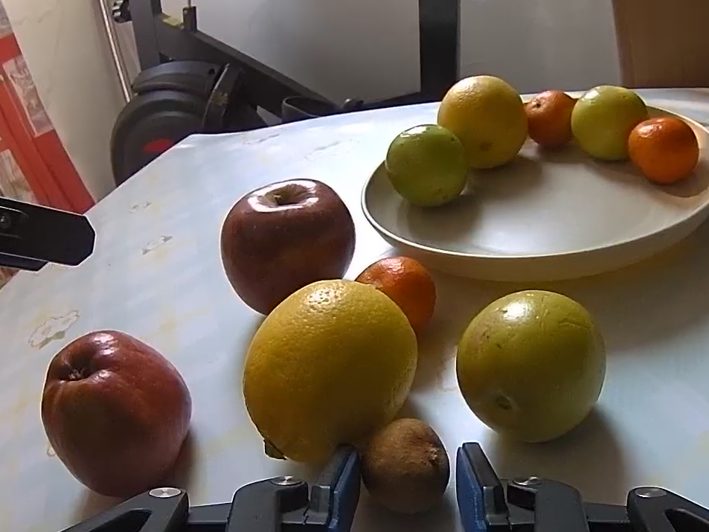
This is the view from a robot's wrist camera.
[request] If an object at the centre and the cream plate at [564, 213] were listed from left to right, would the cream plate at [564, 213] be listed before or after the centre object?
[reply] after
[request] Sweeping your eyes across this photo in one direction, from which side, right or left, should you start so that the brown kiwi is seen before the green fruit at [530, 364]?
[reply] left
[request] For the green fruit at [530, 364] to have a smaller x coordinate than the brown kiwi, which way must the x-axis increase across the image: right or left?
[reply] left
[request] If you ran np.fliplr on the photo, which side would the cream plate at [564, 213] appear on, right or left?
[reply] left
